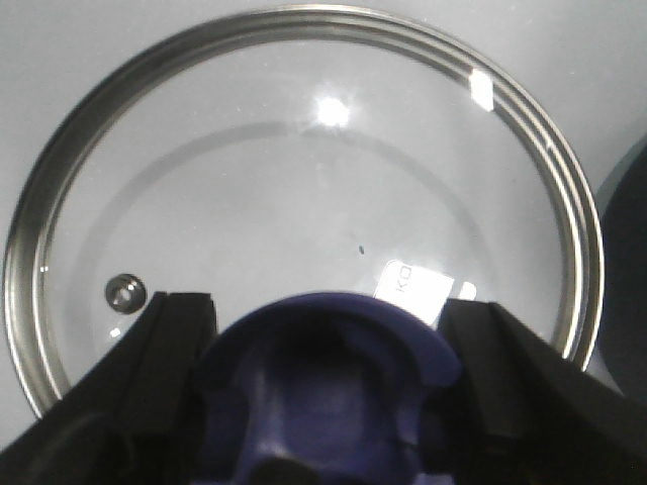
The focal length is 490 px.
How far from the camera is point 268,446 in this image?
0.093m

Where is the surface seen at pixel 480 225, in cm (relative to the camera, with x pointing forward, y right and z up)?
(19.6, 6.2, -0.2)

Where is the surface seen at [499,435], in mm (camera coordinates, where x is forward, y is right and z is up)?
(78, 27, -34)

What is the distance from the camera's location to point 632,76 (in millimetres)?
190

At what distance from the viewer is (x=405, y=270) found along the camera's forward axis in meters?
0.196

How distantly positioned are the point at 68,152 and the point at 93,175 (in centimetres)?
2.6

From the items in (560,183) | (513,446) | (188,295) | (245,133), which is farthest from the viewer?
(245,133)

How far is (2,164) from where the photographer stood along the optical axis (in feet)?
0.567

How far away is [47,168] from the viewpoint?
0.495 ft

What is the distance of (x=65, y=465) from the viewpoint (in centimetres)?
6.6

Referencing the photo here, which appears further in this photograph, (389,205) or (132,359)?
(389,205)

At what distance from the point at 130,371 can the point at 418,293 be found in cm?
13.5

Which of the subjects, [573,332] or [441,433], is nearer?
[441,433]

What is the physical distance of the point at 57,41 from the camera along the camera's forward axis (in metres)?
0.167

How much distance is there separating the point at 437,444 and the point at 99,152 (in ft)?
0.478

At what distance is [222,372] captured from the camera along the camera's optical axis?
91 mm

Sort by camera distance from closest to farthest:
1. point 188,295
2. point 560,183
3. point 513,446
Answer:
point 513,446
point 188,295
point 560,183

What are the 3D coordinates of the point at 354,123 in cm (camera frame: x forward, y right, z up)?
(18.2, 1.1, 3.5)

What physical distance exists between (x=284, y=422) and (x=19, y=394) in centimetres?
15.0

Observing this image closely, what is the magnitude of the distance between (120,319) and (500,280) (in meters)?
0.149

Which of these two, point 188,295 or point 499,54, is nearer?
point 188,295

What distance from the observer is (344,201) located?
18.8 centimetres
